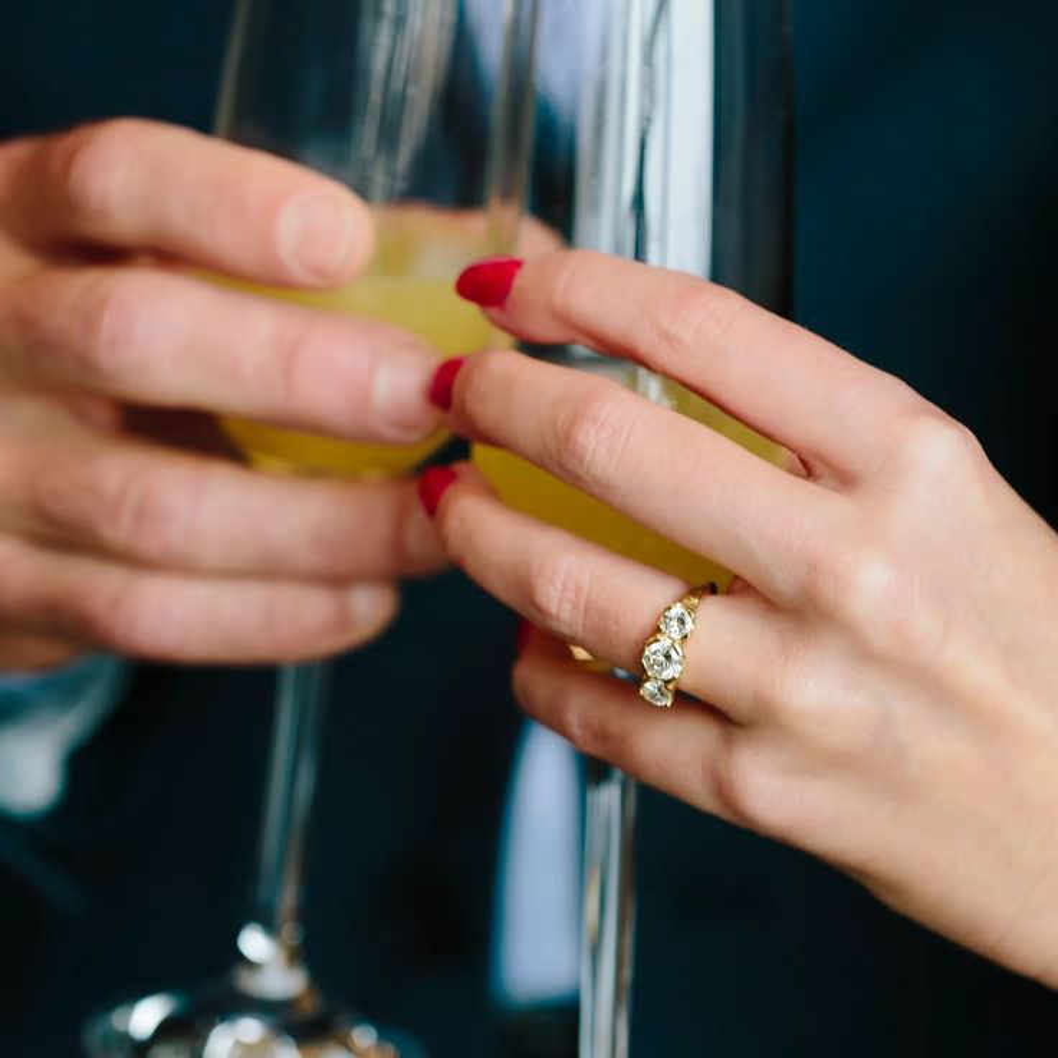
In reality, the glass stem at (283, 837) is 0.9 cm wide.
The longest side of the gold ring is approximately 2.0 cm.
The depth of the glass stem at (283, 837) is 48.4 cm.
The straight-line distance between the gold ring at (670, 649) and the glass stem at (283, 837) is 15.2 cm.
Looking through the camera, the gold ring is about 35.7 cm away.
